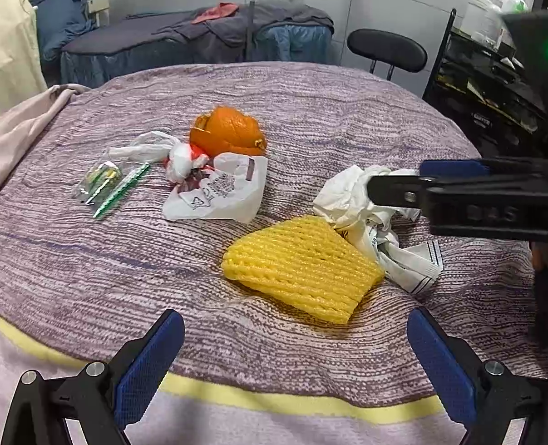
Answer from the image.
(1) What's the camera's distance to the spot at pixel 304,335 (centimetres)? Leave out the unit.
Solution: 15.0
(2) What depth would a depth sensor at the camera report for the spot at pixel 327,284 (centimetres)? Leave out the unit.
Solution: 15.9
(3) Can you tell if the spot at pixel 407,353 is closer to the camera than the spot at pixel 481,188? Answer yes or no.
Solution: No
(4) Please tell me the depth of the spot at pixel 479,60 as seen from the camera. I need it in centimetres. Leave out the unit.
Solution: 45.3
